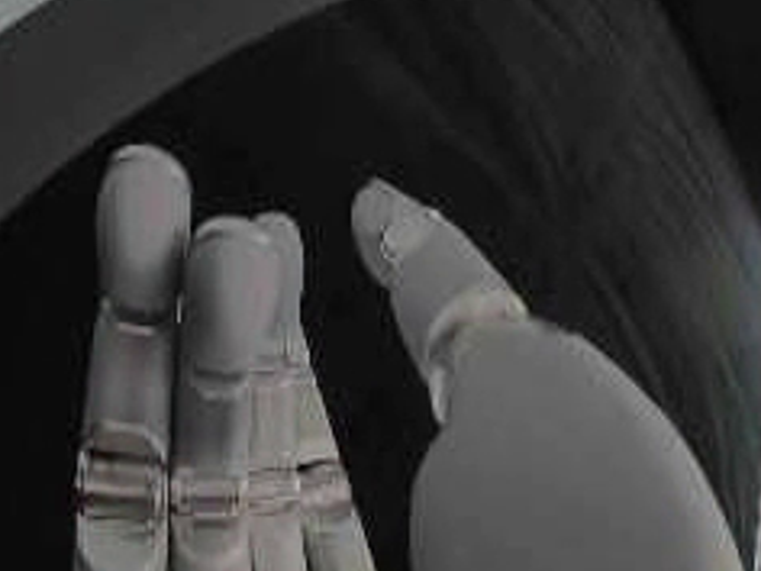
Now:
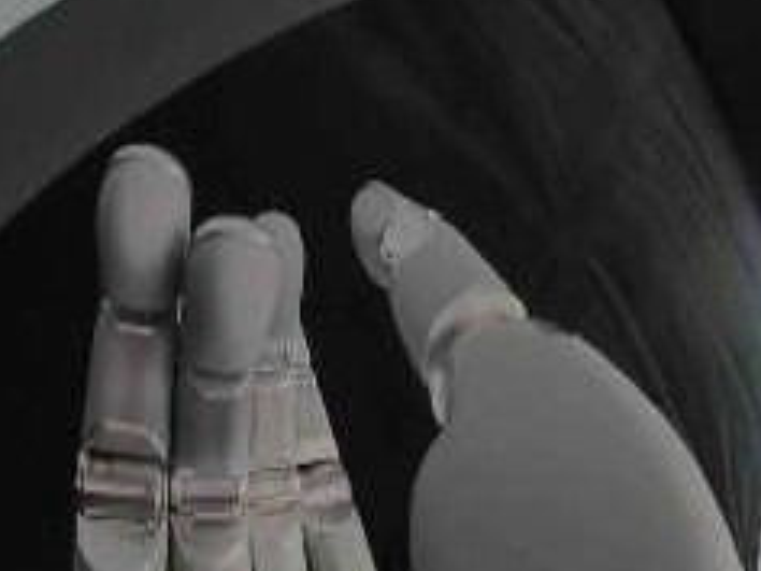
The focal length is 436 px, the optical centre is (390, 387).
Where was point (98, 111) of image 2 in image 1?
[91, 110]
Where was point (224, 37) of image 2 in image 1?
[218, 36]
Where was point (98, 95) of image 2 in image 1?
[91, 94]
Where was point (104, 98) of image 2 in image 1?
[98, 97]
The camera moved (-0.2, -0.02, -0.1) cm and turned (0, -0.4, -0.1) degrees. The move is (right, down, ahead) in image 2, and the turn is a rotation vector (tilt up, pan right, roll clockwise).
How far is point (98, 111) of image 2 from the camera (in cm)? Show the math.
In image 1: (91, 110)
Lens distortion: too large to triangulate
Depth by eye ≈ 20.7 cm
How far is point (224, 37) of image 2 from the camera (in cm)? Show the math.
In image 1: (218, 36)
Lens distortion: too large to triangulate
Depth by eye ≈ 25.4 cm
